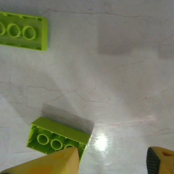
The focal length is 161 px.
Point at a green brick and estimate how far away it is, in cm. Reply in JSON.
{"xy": [59, 139], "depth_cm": 17.4}
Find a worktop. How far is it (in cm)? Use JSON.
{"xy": [157, 66], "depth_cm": 16.4}
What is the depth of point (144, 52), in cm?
16.1
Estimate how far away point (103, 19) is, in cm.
15.7
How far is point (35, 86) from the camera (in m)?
0.183
